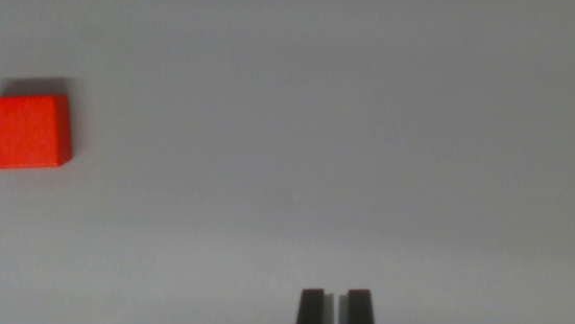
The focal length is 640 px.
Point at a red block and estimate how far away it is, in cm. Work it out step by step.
Position in the image: (33, 131)
Opposite edges: (34, 95), (36, 167)
Apparent span = sqrt((36 - 34)^2 + (167 - 95)^2) = 72 px
Actual span: about 4.4 cm
Depth = focal length * actual span / apparent span = 640 * 4.4 / 72 = 39.1 cm
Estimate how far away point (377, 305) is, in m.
0.421
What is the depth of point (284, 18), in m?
0.418
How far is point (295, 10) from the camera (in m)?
0.418
